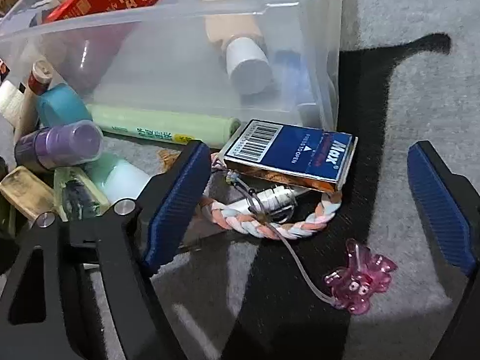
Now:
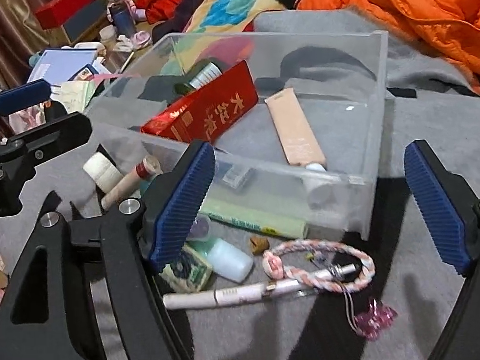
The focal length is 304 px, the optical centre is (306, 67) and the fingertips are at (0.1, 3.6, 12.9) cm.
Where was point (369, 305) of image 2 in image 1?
[347, 254]
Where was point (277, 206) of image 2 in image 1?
[195, 102]
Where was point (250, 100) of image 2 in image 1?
out of view
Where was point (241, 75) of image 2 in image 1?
out of view
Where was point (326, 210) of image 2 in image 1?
[264, 103]
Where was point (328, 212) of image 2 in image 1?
[268, 104]
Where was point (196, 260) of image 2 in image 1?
[89, 195]
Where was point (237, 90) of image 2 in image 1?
out of view
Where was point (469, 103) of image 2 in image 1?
out of view
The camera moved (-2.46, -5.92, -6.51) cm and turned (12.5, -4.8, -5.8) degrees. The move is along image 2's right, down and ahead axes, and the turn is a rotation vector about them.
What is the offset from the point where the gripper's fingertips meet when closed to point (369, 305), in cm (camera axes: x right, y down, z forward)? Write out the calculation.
In image 1: (347, 254)
Lens distortion: too large to triangulate
Estimated depth: about 14.3 cm
Right of the camera: about 3.9 cm
Down from the camera: about 14.8 cm
Offset = (right, down, depth) - fingertips = (3.9, 14.8, 14.3) - (0.1, 3.6, 12.9) = (3.8, 11.2, 1.4) cm
If I closed now, would that point be between the fingertips? no
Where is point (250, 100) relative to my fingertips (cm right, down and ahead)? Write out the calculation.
In image 1: out of view, so can't triangulate
Estimated depth: about 31.5 cm
Right of the camera = (x - centre x) * depth / focal length = (250 - 306) * 31.5 / 304 = -5.8 cm
Down from the camera = (y - centre y) * depth / focal length = (100 - 67) * 31.5 / 304 = 3.4 cm
Offset = (right, down, depth) - fingertips = (-5.8, 3.4, 31.5) - (0.1, 3.6, 12.9) = (-5.9, -0.2, 18.6) cm
If I closed now, would that point be between the fingertips? no
